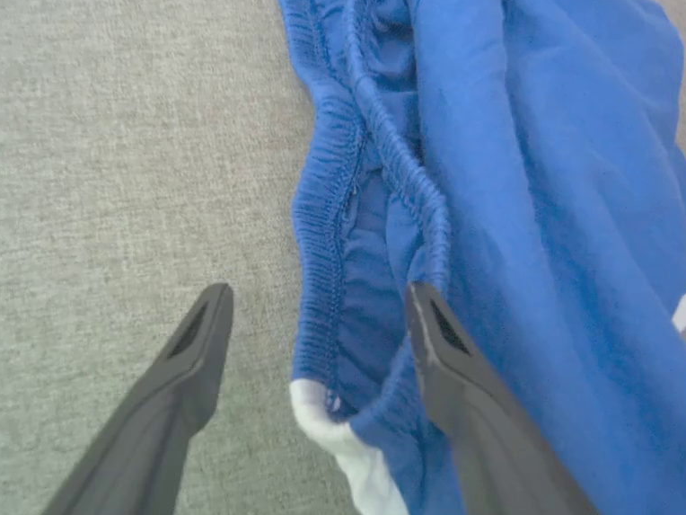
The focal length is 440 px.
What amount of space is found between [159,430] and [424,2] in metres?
0.16

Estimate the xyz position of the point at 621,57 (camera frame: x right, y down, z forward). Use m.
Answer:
(0.117, -0.084, 0.179)

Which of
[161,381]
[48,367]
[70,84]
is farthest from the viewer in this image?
[70,84]

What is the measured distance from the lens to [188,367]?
78 mm

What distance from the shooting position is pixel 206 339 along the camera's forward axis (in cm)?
8.5

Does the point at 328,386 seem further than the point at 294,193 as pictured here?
No

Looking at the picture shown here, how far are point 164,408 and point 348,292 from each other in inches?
3.03

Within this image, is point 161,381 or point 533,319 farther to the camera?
point 533,319

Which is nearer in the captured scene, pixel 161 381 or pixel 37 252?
pixel 161 381

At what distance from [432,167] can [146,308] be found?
9.8 cm

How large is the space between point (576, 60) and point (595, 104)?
1.9 centimetres

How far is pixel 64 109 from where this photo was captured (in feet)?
0.46

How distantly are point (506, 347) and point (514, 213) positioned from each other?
39mm

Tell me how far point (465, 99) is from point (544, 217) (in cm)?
4.7

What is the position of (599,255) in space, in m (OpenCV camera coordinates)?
(0.080, -0.001, 0.139)

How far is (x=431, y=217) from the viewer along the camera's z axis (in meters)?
0.13

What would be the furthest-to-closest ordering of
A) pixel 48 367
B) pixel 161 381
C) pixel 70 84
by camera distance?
pixel 70 84
pixel 48 367
pixel 161 381

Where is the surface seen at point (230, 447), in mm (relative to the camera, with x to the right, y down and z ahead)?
(-32, 54, 128)

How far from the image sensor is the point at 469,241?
5.23 inches

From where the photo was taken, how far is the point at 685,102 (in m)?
0.23

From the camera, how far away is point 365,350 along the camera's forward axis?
0.447ft

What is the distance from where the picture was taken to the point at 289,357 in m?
0.14

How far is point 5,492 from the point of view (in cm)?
11.0
